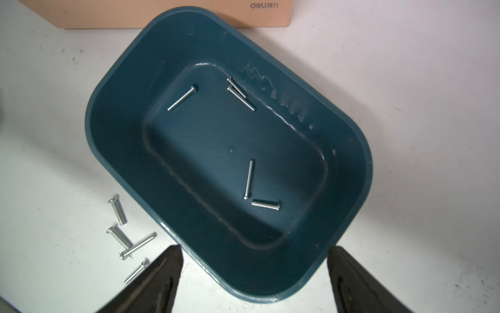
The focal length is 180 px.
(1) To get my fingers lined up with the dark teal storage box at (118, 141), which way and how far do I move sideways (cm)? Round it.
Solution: Left: 14 centimeters.
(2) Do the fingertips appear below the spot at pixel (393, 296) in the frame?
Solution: No.
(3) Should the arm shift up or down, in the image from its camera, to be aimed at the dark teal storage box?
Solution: Up.
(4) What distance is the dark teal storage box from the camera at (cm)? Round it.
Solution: 18 centimeters.
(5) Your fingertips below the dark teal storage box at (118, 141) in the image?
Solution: Yes.
